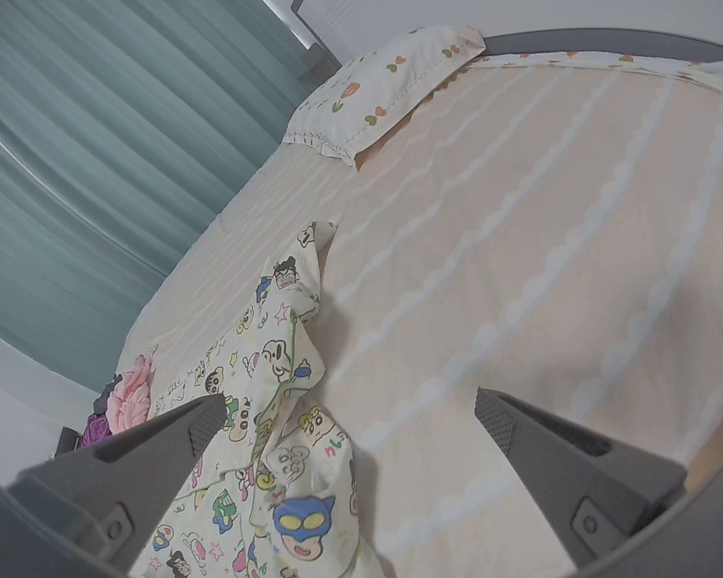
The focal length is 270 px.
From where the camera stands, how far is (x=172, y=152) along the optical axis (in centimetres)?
117.1

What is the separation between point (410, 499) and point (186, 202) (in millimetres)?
1749

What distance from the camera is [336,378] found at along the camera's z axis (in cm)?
25.6

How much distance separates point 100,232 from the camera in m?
1.19

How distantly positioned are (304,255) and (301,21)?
52.65 inches

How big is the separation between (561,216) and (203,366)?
1.789 ft

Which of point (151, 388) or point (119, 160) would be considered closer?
point (151, 388)

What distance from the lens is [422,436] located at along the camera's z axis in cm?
18.1

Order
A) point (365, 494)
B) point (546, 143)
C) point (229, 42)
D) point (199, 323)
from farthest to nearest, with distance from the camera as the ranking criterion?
point (229, 42), point (199, 323), point (546, 143), point (365, 494)

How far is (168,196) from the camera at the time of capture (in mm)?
1292

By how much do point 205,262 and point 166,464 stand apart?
0.93 meters

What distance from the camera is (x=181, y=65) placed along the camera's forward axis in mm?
931

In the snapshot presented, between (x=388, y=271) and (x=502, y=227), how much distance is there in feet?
0.40

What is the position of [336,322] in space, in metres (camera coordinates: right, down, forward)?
(-0.027, 0.037, 0.295)

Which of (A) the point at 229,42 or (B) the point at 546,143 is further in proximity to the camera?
(A) the point at 229,42

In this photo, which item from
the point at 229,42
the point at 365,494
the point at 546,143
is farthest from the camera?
the point at 229,42

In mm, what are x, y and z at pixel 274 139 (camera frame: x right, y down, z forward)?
(-513, -883, 1389)

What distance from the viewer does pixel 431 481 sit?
0.525ft

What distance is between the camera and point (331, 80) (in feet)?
2.55

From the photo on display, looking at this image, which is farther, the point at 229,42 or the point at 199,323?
the point at 229,42

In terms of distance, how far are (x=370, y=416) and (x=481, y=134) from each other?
1.167 ft

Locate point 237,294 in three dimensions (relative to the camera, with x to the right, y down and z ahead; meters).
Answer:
(-0.250, 0.013, 0.506)

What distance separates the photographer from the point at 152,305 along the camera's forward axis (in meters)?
1.18
